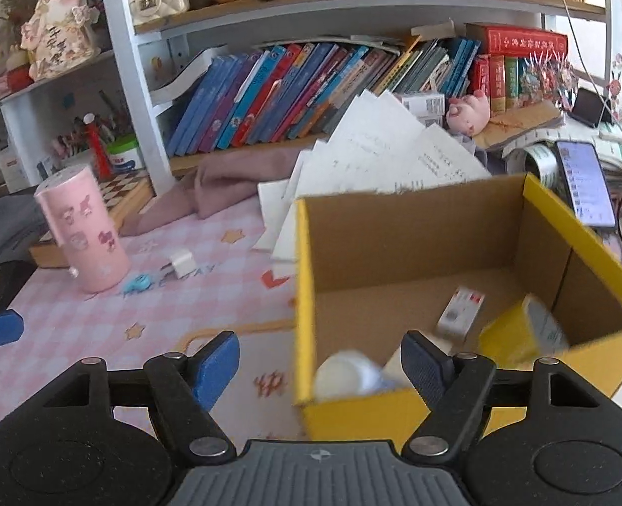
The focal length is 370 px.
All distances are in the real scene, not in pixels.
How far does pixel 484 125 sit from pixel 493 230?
362 millimetres

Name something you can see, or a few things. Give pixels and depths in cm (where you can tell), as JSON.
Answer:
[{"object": "bookshelf", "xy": [331, 5]}, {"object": "small white card box", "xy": [459, 311], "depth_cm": 33.3}, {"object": "phone", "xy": [584, 183], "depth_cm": 43.4}, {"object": "chessboard box", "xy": [123, 196], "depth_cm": 60.8}, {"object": "pink cylinder", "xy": [80, 228], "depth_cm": 40.9}, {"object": "white charger plug", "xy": [182, 262], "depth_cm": 45.4}]

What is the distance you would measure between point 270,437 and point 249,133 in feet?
1.94

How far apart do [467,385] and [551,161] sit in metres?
0.53

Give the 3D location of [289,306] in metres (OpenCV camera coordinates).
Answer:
(-0.023, 0.057, 0.397)

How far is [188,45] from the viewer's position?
30.64 inches

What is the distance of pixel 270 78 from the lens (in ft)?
2.15

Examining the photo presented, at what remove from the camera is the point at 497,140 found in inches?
22.85

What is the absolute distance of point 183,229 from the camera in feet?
1.86

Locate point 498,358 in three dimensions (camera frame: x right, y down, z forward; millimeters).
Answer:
(129, 73, 228)

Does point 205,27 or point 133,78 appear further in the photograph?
point 205,27

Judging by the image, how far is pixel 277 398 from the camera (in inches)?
11.97

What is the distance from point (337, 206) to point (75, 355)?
34.4cm

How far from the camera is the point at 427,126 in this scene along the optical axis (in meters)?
0.65

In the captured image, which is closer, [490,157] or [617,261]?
[617,261]

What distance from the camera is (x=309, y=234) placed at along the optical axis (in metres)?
0.36

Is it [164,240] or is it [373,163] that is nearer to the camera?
[164,240]

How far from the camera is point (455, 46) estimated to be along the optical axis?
2.045ft
